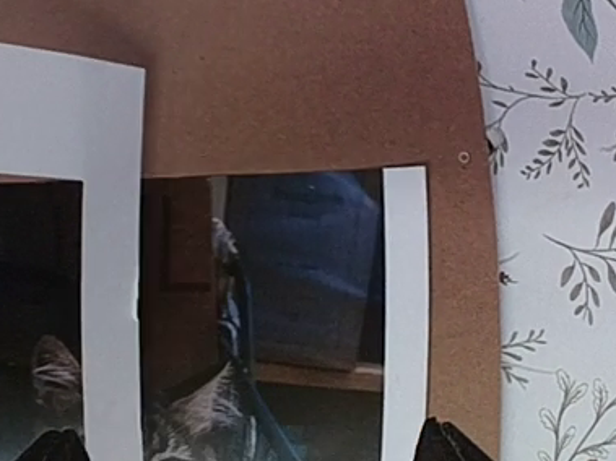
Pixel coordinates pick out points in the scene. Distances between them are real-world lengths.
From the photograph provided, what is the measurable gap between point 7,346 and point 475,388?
0.21 metres

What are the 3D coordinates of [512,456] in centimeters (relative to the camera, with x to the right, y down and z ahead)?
(8.3, 9.1, 20.1)

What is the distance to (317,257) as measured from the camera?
8.36 inches

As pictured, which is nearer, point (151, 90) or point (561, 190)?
point (561, 190)

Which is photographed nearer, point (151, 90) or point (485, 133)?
point (485, 133)

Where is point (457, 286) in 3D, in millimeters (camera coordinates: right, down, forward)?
(56, 21, 203)

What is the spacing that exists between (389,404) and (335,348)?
31 mm

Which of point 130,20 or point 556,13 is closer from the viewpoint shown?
point 556,13

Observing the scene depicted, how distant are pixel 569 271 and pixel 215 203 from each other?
0.472 feet

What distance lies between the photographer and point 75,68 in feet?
0.66

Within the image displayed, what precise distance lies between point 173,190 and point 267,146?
43 millimetres

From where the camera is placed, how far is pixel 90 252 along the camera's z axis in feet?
0.69

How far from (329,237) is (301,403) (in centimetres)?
6.6

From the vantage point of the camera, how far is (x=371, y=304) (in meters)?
0.21

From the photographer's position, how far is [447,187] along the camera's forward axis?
206mm

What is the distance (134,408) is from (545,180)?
0.625 feet

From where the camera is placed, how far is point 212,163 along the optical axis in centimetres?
22.1

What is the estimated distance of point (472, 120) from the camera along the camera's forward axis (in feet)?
0.67

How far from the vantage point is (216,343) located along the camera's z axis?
8.57 inches

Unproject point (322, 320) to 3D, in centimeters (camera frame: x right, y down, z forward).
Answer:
(0.6, 3.4, 21.1)

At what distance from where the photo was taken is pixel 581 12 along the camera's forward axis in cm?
20.3
